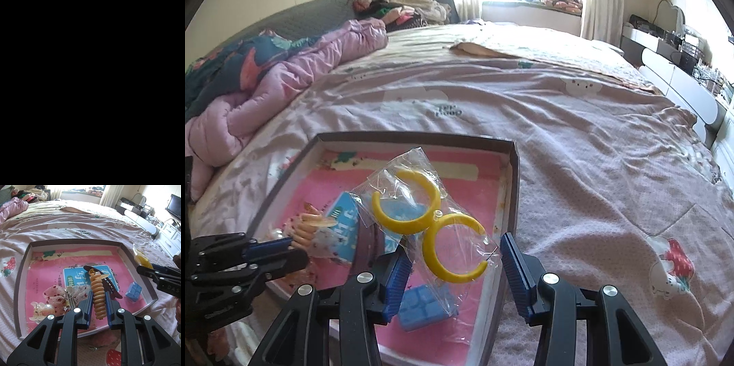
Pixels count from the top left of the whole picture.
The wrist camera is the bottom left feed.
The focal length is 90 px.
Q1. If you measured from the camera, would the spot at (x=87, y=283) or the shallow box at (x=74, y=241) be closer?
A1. The spot at (x=87, y=283), by the look of it.

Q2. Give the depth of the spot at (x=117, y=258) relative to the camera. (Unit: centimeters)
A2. Looks like 27.5 cm.

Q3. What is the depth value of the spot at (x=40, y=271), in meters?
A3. The depth is 0.179 m.

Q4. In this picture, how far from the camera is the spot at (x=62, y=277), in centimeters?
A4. 18.3 cm.

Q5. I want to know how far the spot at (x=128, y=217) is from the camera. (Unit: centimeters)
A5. Its depth is about 156.4 cm.

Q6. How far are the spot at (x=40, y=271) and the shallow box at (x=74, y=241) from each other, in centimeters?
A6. 12.4 cm or so.

